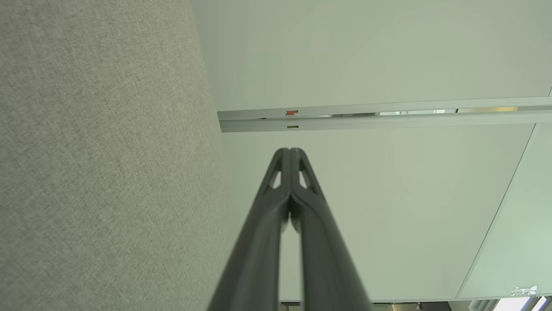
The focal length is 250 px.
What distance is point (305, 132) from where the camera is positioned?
0.790 m

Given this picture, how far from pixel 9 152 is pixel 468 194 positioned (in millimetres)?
1103

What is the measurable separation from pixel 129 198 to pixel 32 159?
8.3 centimetres

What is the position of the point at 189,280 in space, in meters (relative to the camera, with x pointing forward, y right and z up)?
(0.310, -0.103, -0.150)

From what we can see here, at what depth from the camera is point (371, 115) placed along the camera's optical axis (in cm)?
75.0

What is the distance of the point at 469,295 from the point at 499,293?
14.0 cm

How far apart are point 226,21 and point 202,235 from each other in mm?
541

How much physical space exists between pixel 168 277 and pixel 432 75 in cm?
75.9

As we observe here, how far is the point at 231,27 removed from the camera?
0.645 metres

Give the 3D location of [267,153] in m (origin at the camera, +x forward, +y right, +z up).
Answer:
(0.836, -0.026, 0.009)

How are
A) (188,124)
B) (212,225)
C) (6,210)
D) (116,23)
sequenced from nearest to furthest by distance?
1. (6,210)
2. (116,23)
3. (188,124)
4. (212,225)

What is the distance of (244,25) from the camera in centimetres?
64.0

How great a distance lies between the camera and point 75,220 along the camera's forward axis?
0.165m

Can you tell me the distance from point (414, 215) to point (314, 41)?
28.60 inches

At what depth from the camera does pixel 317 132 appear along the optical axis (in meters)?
0.788

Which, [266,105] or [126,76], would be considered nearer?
[126,76]

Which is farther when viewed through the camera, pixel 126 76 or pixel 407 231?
pixel 407 231

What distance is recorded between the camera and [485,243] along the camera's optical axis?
3.164 ft

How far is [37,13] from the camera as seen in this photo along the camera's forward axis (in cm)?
13.8

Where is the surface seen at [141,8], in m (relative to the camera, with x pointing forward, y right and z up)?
(0.230, -0.127, 0.140)

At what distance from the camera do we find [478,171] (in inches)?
31.91

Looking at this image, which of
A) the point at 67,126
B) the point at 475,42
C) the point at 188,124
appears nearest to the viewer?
the point at 67,126
